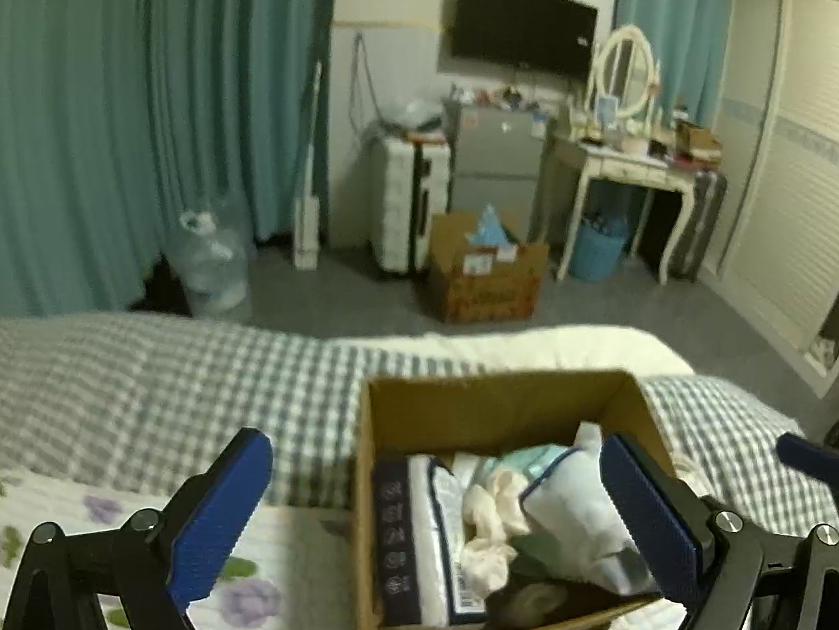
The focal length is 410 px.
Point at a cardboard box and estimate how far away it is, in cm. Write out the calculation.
Location: (476, 284)
Endpoints: (430, 265), (544, 272)
Span in pixels = sqrt((544 - 430)^2 + (272 - 265)^2) = 114 px
Real span: about 46.3 cm
Depth = focal length * real span / span in pixels = 410 * 46.3 / 114 = 166.5 cm
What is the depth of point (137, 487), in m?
0.275
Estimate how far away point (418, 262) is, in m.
1.840
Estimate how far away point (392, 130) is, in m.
1.672
